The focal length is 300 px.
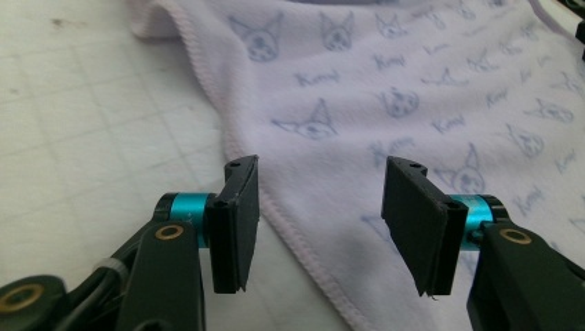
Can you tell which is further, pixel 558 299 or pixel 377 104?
pixel 377 104

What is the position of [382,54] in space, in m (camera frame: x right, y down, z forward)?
(0.058, -0.072, 0.192)

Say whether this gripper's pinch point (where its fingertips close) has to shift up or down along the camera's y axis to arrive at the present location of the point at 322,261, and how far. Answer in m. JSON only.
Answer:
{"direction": "down", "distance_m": 0.023}

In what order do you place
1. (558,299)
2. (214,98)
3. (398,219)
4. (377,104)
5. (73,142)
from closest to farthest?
1. (558,299)
2. (398,219)
3. (73,142)
4. (214,98)
5. (377,104)

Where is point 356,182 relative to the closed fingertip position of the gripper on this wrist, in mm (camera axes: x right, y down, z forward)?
(16, 0, 8)

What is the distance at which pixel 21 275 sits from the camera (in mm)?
85

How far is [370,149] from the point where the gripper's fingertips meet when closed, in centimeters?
4.2

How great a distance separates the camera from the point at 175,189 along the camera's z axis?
0.363 ft

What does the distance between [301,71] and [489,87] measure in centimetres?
14.2

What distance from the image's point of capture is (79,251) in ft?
0.30

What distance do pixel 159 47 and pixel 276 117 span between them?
70 millimetres

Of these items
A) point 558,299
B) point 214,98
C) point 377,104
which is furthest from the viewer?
point 377,104

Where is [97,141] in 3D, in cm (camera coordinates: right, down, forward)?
(-7.4, -0.9, 11.2)

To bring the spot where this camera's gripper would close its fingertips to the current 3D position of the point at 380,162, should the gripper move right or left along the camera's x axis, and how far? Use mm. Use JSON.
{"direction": "right", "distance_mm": 31}

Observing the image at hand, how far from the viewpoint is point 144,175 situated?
11.0 cm

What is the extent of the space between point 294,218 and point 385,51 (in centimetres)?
14.4

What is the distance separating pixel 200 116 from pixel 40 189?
0.06 m

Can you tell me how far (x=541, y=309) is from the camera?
0.161 ft

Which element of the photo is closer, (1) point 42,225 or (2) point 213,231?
(2) point 213,231

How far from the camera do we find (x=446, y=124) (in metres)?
0.18

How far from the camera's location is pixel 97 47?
0.14 meters

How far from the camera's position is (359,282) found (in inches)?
3.69

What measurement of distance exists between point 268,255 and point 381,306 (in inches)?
1.61

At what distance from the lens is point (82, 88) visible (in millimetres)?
122

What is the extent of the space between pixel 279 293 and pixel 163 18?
5.24 inches

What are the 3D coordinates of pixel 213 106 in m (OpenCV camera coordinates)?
(-0.035, -0.026, 0.131)

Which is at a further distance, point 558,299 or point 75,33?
point 75,33
